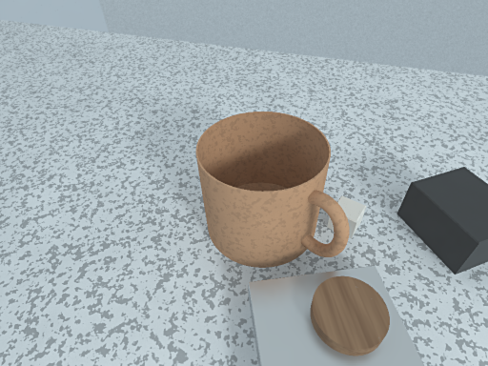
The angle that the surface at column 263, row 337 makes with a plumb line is 90 deg.
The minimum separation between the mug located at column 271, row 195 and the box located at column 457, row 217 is 7.6 cm.
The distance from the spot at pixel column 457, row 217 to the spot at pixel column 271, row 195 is 14.7 cm.
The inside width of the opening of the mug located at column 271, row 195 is 9.6 cm.
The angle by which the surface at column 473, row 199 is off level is 0 deg.
